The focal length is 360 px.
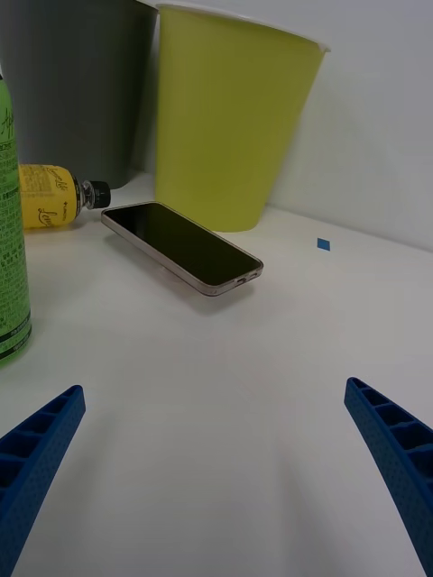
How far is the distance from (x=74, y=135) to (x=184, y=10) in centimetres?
20.0

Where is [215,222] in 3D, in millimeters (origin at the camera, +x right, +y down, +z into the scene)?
(0, -91, 479)

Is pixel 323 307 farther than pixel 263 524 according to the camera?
Yes

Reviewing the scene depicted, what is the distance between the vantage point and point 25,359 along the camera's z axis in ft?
0.77

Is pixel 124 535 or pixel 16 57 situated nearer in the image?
pixel 124 535

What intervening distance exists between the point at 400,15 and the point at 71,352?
1.816ft

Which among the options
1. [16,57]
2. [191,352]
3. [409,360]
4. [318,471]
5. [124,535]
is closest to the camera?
[124,535]

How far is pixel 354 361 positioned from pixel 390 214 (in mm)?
374

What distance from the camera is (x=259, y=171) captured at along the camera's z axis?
17.77 inches

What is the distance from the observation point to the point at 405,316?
0.39 meters

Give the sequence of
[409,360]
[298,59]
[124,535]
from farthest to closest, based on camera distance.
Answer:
[298,59]
[409,360]
[124,535]

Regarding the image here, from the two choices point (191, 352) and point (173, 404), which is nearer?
point (173, 404)

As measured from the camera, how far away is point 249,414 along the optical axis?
9.30 inches

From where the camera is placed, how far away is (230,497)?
18.8cm

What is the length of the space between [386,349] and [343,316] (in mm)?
52

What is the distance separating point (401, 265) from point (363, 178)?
0.507 feet

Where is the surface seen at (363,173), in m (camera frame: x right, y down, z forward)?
(0.236, -0.184, 0.558)

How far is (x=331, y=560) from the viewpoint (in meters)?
0.17

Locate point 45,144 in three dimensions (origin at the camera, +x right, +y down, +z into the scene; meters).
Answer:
(-0.221, -0.189, 0.457)

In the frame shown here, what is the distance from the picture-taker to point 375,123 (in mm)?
517

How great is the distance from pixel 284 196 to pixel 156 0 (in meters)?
0.34

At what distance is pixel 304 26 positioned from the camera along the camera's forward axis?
0.47 meters

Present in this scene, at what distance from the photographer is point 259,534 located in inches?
6.91
